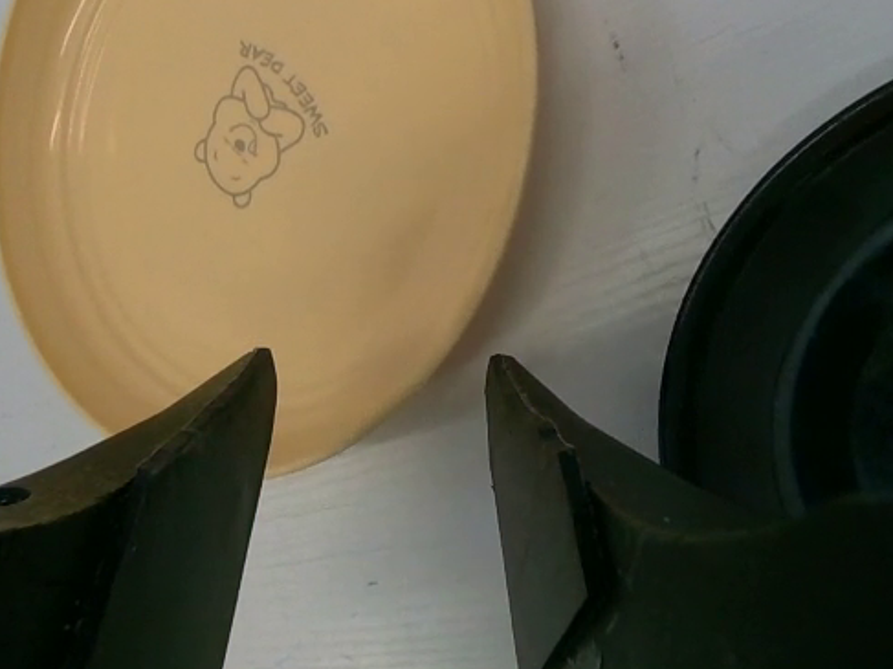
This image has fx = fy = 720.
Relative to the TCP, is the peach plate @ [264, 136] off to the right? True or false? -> False.
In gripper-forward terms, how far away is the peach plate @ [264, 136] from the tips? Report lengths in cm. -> 9.4 cm.
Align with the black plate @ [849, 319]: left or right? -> Right.
